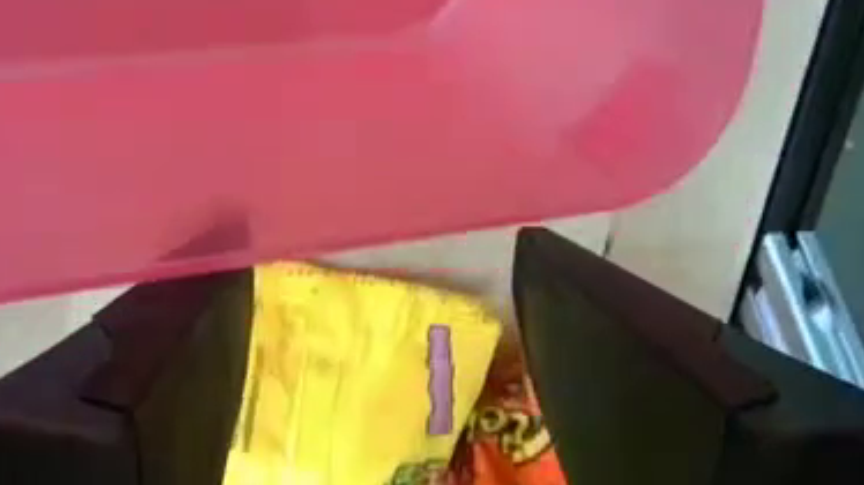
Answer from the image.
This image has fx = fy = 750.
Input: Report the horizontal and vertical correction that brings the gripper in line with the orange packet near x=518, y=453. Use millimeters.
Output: right by 37 mm; down by 79 mm
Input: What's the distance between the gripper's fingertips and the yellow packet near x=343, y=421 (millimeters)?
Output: roughly 72 mm
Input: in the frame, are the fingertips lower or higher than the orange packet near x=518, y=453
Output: higher
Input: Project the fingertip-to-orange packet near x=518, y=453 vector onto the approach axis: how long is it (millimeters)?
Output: roughly 48 mm
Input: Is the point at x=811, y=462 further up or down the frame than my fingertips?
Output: down
